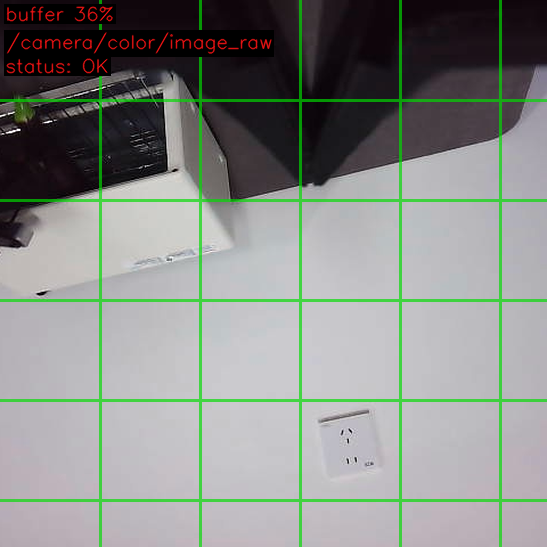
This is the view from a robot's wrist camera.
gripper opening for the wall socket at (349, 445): 9.3 cm
